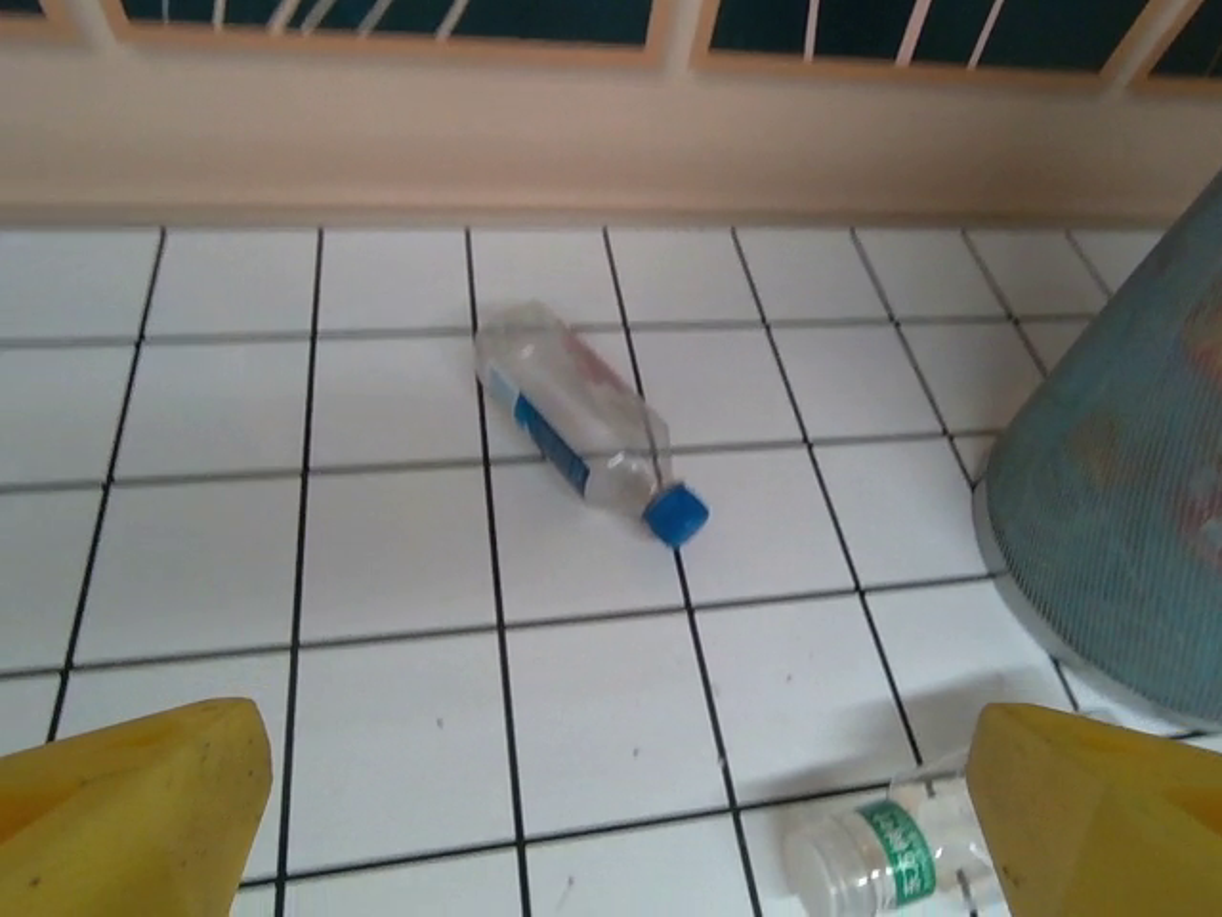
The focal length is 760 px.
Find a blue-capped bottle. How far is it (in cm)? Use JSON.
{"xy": [583, 415], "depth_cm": 40.9}
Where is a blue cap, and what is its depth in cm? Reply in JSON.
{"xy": [676, 514], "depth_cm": 38.9}
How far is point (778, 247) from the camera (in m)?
0.573
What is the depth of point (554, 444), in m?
0.406
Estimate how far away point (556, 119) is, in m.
0.523
